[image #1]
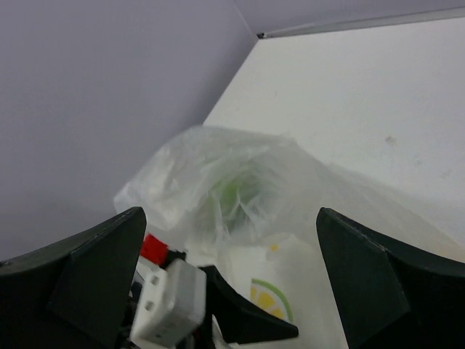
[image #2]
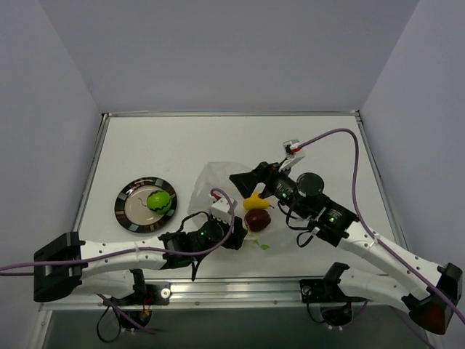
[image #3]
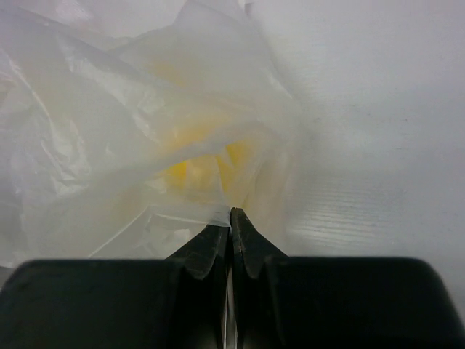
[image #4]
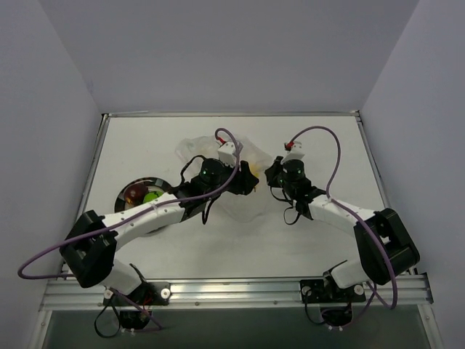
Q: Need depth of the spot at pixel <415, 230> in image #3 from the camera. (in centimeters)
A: 19.7
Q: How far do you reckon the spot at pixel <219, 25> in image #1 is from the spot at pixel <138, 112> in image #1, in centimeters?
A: 33.6
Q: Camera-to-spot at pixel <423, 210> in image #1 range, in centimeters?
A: 36.1
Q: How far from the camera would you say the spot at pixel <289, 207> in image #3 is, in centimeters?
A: 23.6
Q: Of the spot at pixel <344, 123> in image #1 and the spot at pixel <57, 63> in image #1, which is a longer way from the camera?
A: spot at pixel <57, 63> in image #1
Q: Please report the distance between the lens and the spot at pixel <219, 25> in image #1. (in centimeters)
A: 78.9
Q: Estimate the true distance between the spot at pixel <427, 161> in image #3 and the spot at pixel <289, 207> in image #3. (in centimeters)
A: 10.5
